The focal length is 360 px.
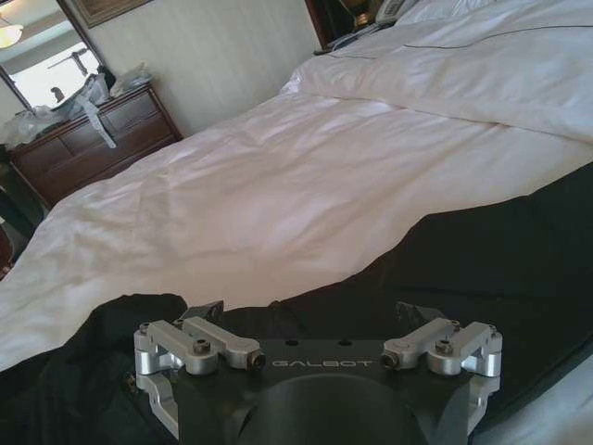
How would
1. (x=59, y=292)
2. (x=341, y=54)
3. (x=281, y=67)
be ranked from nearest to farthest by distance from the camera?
(x=59, y=292), (x=341, y=54), (x=281, y=67)

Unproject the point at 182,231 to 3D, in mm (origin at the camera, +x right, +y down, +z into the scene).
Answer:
(-208, 11, 689)

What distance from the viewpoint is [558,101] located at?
43.8 cm

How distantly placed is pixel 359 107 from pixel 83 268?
69.4cm

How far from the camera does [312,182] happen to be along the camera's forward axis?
62.4 centimetres

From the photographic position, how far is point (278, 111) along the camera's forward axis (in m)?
1.255

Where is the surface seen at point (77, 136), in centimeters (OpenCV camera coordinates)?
(-159.7, -65.8, 266.6)

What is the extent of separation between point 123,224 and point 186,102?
8.862ft

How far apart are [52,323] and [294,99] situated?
3.573ft

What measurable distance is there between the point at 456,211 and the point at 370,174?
20.8cm

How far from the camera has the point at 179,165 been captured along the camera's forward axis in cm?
116.5

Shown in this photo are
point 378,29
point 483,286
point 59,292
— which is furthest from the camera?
point 378,29

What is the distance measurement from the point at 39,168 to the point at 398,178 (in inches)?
117.40

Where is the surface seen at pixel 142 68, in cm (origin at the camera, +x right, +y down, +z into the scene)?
(-114.0, -119.2, 272.5)

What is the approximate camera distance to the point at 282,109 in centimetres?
125.2

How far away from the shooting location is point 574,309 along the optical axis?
0.248 meters

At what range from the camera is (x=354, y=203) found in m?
0.525

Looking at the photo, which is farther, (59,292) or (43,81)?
(43,81)

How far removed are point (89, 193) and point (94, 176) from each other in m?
1.613

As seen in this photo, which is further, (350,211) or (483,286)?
(350,211)

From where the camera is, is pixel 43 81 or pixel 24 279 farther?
pixel 43 81

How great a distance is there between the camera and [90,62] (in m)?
2.892

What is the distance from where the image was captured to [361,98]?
0.920 m
